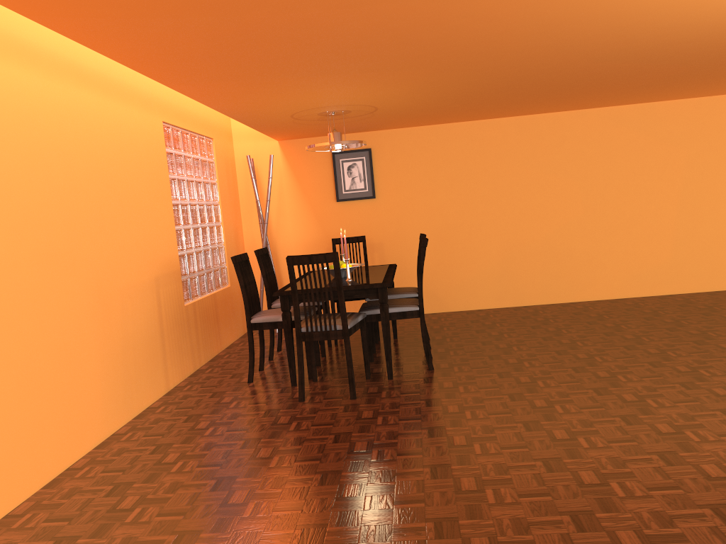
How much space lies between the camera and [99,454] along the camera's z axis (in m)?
2.90

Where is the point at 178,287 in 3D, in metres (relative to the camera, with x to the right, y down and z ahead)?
(-1.23, 0.10, 4.20)

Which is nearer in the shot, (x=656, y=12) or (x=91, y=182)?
(x=656, y=12)

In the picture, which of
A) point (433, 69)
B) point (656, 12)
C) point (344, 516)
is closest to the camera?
point (344, 516)

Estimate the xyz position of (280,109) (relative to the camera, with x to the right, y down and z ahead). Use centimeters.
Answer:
(-54, -107, 413)

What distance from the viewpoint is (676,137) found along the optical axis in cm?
552

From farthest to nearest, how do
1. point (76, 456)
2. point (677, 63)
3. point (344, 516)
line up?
point (677, 63), point (76, 456), point (344, 516)

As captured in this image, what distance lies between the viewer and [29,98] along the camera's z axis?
271cm

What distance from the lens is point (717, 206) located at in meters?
5.55

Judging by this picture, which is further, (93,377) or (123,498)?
(93,377)

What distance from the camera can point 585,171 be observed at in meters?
5.61

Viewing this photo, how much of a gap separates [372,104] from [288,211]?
1844mm

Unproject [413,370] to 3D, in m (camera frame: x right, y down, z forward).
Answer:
(0.31, 0.61, 3.87)

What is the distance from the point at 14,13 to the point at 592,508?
2941 millimetres

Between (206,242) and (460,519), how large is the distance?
11.3 feet

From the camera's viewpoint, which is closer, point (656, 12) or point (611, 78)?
point (656, 12)

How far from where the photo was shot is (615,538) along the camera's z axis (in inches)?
71.0

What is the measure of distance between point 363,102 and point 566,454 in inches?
104

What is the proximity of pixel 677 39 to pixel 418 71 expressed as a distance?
1306mm

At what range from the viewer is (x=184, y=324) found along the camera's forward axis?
168 inches

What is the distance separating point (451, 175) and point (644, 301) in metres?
2.01

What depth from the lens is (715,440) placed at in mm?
2414

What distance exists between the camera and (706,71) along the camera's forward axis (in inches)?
165
